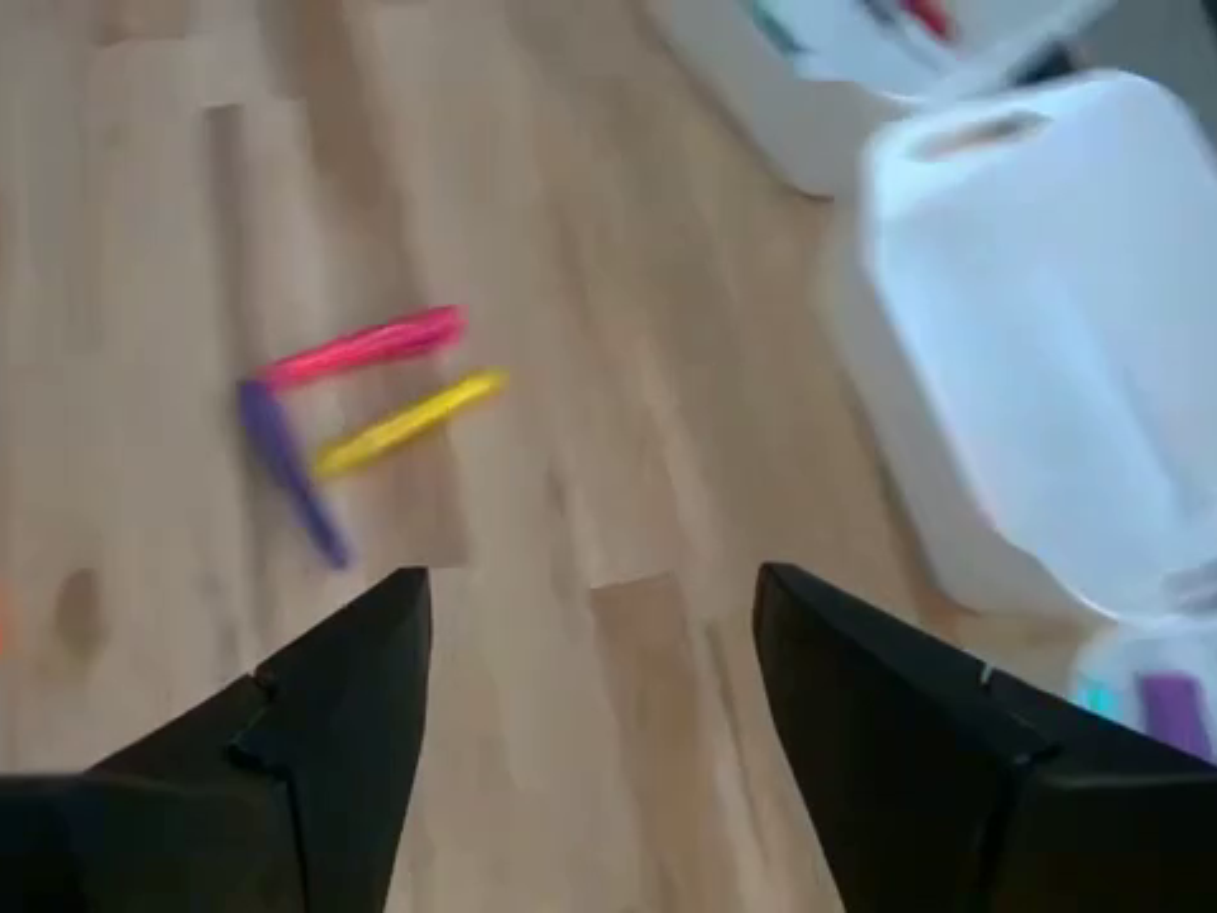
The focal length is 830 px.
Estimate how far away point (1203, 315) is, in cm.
32.8
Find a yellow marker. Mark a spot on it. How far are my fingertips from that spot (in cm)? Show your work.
Where the fingertips would meet: at (602, 599), depth ≈ 10.9 cm
Yellow marker: at (427, 414), depth ≈ 33.9 cm
Ahead = object depth - fingertip depth = 33.9 - 10.9 = 23.0 cm
Right of the fingertips ≈ -5.0 cm
Down from the fingertips ≈ -3.7 cm
Distance = sqrt(ahead^2 + right^2 + down^2) = sqrt(23.0^2 + (-5.0)^2 + (-3.7)^2) = 23.8 cm
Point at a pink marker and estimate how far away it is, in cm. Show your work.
Pixel: (399, 341)
Edges: (263, 381), (462, 321)
Apparent span = sqrt((462 - 263)^2 + (381 - 321)^2) = 208 px
Physical span ≈ 8.7 cm
Distance from the camera = focal length * physical span / apparent span = 830 * 8.7 / 208 = 34.7 cm
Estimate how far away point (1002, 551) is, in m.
0.291
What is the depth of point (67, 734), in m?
0.302
